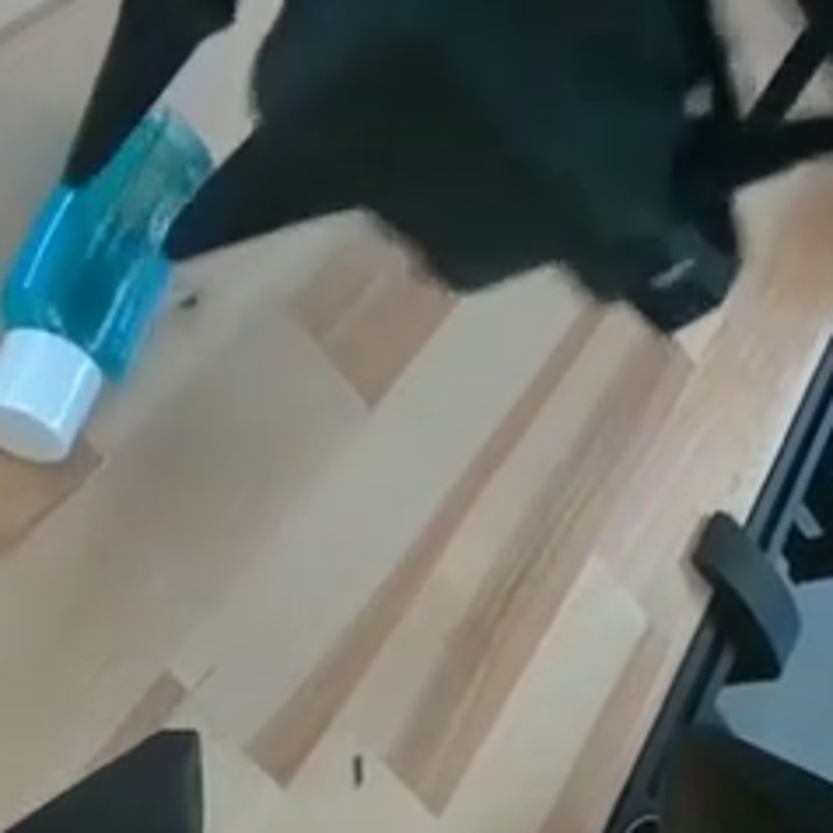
How long is the small blue bottle, as best you can tell? Tell me briefly.
Answer: Around 8.7 cm long.
Estimate the small blue bottle's real width, not how big it looks in the image. Tell me briefly.
Answer: 3.1 cm, roughly.
Could you estimate how far the small blue bottle is from the camera? Tell me briefly.
Answer: Roughly 25.1 cm from the viewpoint.
So how far away from us is the white cap in this picture? Tell me briefly.
Answer: 23.6 cm.
